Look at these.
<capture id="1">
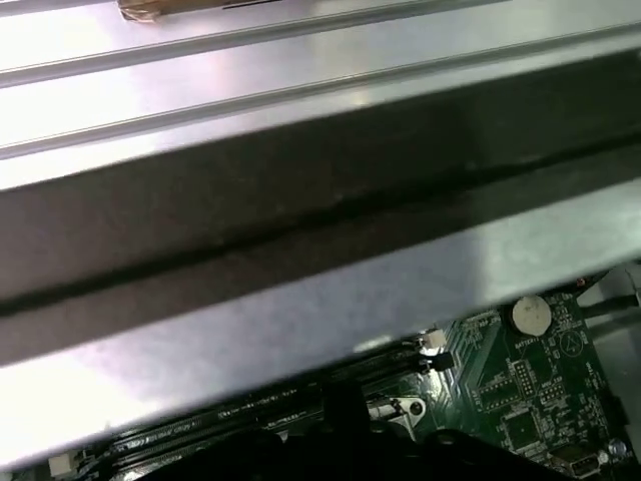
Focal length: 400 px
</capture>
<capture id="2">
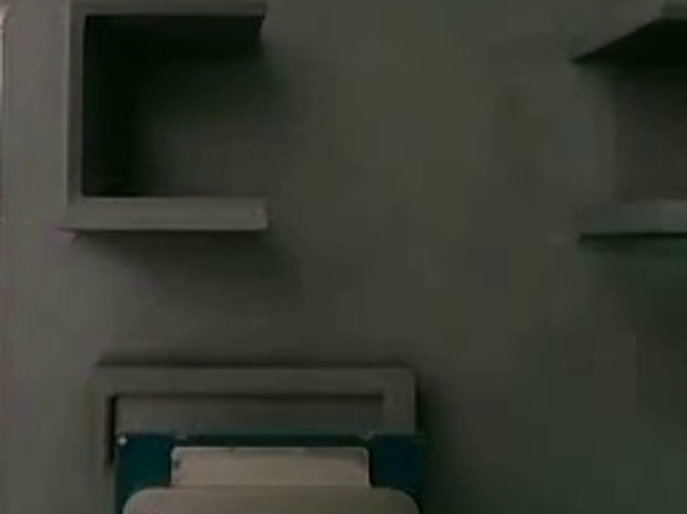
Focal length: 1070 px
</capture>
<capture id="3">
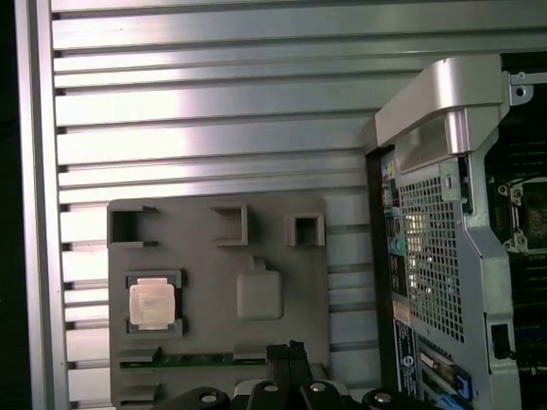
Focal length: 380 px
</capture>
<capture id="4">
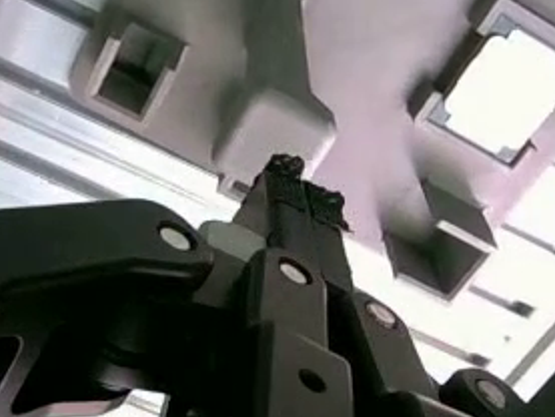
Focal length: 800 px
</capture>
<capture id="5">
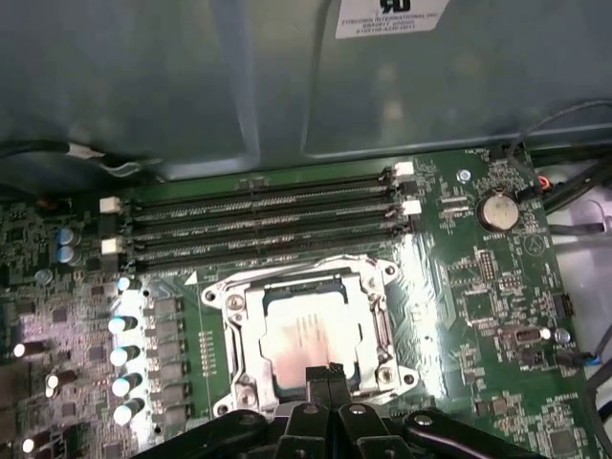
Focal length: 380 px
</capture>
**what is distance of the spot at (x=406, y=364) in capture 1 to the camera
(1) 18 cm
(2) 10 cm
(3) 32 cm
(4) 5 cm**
1

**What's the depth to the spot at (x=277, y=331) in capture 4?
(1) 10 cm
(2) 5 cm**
1

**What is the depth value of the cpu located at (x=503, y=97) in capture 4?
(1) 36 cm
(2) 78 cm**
1

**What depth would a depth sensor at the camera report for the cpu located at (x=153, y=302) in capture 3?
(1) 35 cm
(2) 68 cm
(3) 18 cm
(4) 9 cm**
1

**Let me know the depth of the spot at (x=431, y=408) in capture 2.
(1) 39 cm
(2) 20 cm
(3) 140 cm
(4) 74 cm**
2

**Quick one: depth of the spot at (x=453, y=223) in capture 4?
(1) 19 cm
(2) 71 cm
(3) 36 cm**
3

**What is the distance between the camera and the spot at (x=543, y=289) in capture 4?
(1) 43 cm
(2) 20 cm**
1

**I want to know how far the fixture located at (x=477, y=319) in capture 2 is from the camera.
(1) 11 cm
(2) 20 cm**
2

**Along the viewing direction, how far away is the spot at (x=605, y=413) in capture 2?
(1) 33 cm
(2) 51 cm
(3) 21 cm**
3

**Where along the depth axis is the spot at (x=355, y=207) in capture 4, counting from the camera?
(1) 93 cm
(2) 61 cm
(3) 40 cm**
3

